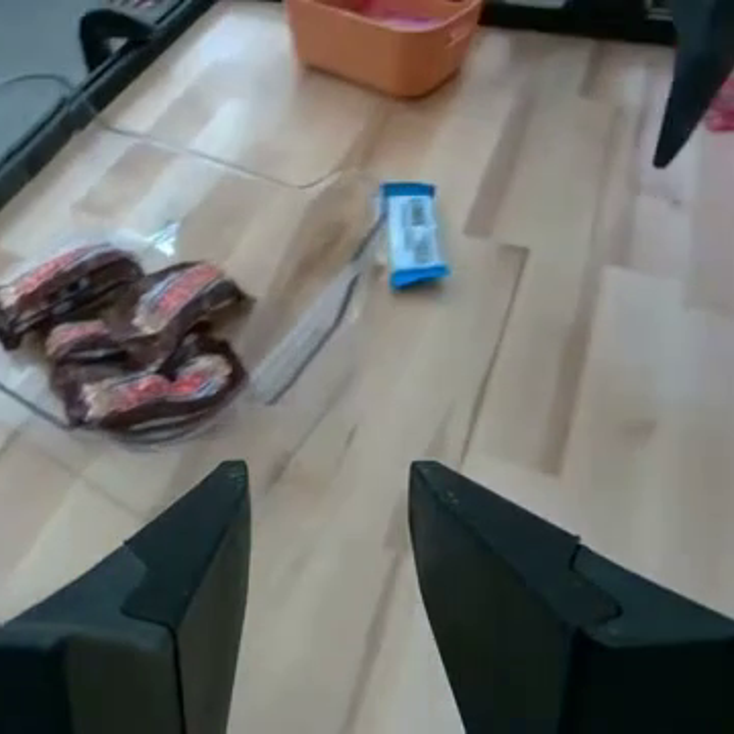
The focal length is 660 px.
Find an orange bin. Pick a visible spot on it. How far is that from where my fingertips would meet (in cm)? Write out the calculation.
Where the fingertips would meet: pixel (332, 488), depth ≈ 11.0 cm
Orange bin: pixel (390, 43), depth ≈ 48.7 cm
Forward = object depth − fingertip depth = 48.7 − 11.0 = 37.7 cm
Right of the fingertips ≈ 7.9 cm
Down from the fingertips ≈ -26.3 cm
Distance = √(forward² + right² + down²) = √(37.7² + 7.9² + (-26.3)²) = 46.6 cm
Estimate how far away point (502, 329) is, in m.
0.371
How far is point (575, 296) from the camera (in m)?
0.381
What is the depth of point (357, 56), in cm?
51.8
